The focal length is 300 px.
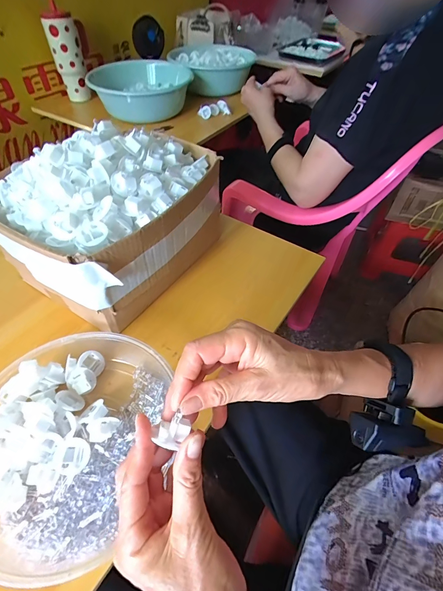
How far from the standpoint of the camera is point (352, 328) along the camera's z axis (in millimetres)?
1067

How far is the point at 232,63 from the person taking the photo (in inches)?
38.33

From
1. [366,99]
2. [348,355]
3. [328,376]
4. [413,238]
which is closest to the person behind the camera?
[328,376]

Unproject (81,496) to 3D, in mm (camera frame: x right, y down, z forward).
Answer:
(-134, 193, 286)

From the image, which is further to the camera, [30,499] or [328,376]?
[30,499]

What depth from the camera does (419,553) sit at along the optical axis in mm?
220

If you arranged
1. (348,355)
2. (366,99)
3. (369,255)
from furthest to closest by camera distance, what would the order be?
(369,255) > (366,99) > (348,355)

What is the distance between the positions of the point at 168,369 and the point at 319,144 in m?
0.51

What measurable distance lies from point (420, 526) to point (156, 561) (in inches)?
7.72

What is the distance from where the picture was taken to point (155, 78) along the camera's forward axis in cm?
95.3

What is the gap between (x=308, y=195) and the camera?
674mm

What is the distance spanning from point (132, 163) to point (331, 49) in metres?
1.41

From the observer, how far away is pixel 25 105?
94.0 cm

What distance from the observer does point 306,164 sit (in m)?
0.63

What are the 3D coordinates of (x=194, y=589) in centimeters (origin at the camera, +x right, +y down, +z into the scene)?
(-1.6, 18.1, 18.2)

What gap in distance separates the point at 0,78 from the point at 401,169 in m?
1.08

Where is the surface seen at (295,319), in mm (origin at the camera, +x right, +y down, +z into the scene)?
(255, 84, 1032)

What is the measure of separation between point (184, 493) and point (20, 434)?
0.22 metres

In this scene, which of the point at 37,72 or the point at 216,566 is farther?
the point at 37,72

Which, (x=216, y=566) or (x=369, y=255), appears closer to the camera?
(x=216, y=566)

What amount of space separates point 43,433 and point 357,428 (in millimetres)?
317

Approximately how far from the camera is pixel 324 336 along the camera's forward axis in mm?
1046

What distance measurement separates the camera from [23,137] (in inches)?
38.36
